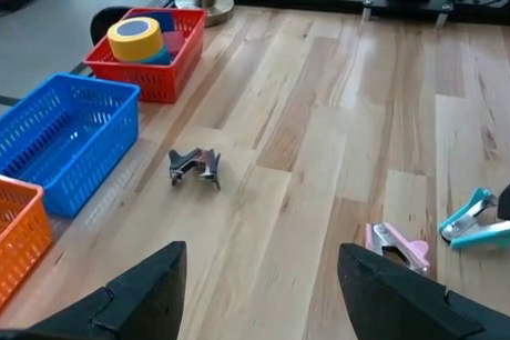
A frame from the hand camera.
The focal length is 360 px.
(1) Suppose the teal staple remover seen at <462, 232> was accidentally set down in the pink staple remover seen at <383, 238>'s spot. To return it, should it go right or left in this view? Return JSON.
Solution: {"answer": "right"}
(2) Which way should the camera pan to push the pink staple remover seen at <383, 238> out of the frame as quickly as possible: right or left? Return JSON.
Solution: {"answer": "left"}
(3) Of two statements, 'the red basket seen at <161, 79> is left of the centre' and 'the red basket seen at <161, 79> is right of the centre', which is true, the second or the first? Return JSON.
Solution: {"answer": "the first"}
